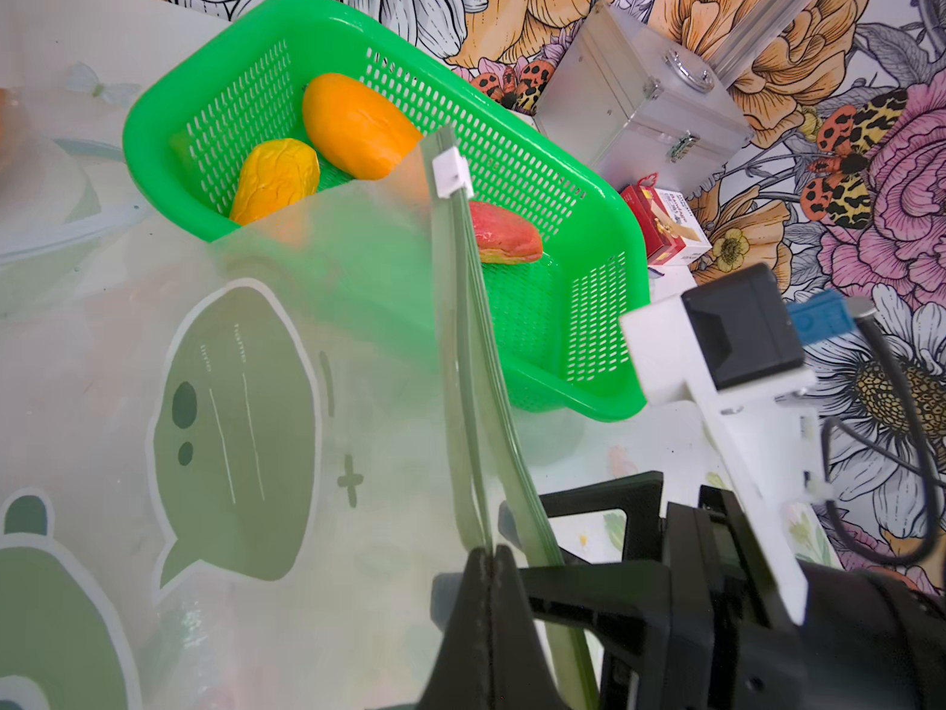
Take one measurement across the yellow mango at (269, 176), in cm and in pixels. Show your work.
Actual span ≈ 7.2 cm
Opposite edges: (236, 193), (317, 154)
Span in the image = √((317 − 236)² + (193 − 154)²) = 90 px
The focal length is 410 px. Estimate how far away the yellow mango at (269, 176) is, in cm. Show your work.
Depth = focal length × actual span ÷ span in the image = 410 × 7.2 ÷ 90 = 32.8 cm
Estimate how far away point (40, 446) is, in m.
0.217
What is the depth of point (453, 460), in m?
0.110
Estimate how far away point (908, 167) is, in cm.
50.1
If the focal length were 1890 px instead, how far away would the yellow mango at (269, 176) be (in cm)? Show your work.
Depth = focal length × actual span ÷ span in the image = 1890 × 7.2 ÷ 90 = 151.2 cm
